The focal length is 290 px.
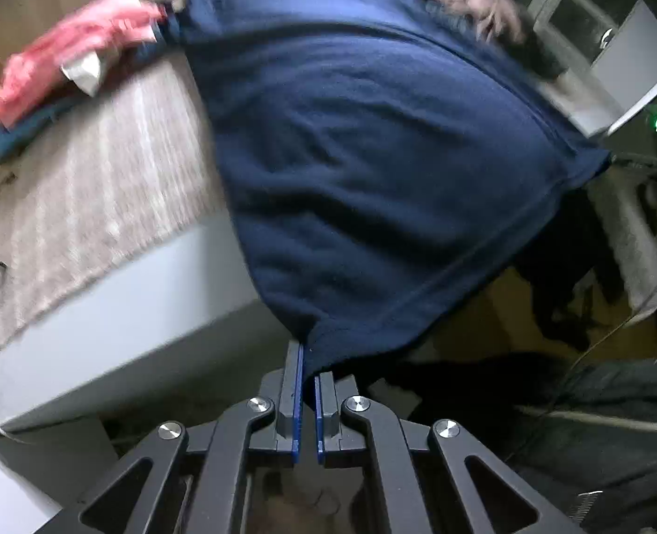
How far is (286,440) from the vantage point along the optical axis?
0.07 meters

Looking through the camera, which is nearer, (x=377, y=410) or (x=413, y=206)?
(x=377, y=410)

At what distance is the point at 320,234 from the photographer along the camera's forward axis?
132 millimetres

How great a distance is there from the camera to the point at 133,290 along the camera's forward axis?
0.18 m

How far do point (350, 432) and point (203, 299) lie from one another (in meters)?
0.15

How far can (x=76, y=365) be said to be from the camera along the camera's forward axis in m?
0.16

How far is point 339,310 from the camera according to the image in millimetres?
124

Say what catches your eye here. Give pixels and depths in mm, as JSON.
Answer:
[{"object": "bed", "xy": [93, 179], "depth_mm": 205}, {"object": "navy T-shirt", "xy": [374, 151], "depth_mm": 141}]

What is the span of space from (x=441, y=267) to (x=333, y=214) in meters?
0.06

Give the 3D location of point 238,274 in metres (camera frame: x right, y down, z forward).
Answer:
(-0.064, 0.005, 0.198)

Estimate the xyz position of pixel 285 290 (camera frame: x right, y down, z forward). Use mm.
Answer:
(-19, 10, 126)

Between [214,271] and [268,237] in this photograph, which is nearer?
[268,237]

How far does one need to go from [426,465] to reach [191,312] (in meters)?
0.18

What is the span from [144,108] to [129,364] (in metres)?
0.27

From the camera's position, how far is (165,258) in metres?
0.19

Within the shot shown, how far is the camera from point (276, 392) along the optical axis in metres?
0.08

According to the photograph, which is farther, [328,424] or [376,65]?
[376,65]

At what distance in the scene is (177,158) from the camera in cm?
21.9
